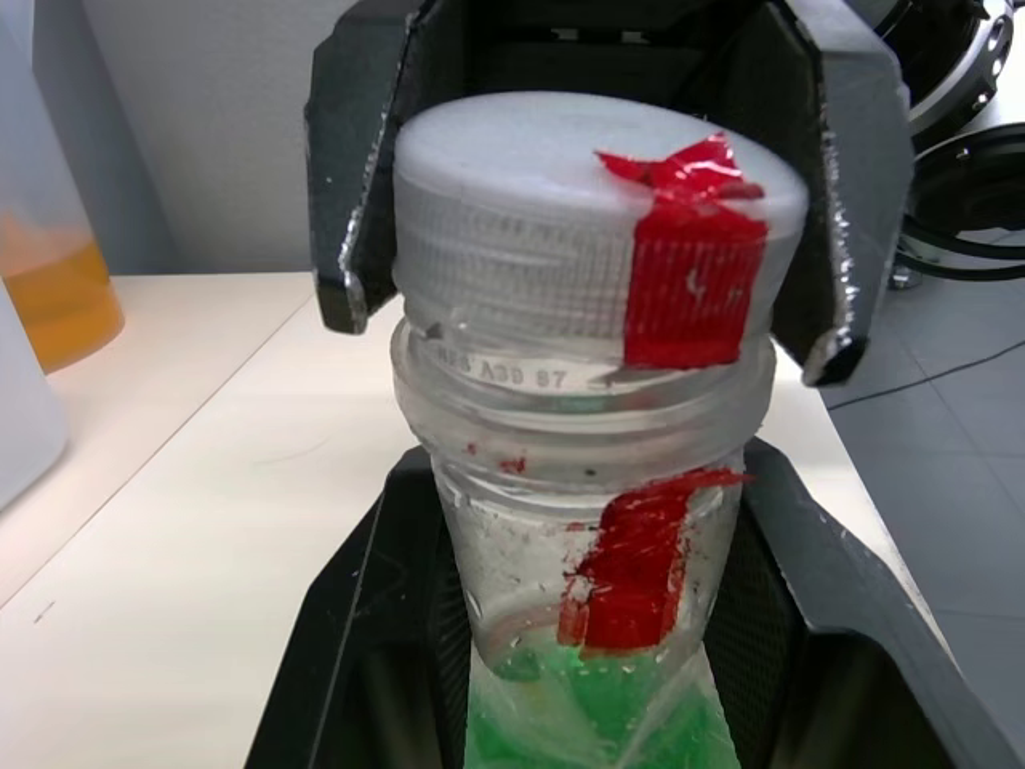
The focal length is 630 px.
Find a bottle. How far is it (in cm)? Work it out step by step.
Position in the image: (574, 345)
Edge pixels: (414, 429), (754, 433)
Apparent size = √((754 − 414)² + (433 − 429)²) = 340 px
Physical size ≈ 3.2 cm
Distance from the camera = focal length × physical size / apparent size = 630 × 3.2 / 340 = 5.9 cm
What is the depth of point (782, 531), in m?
0.06
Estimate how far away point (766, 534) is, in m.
0.06
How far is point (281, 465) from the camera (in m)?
0.34
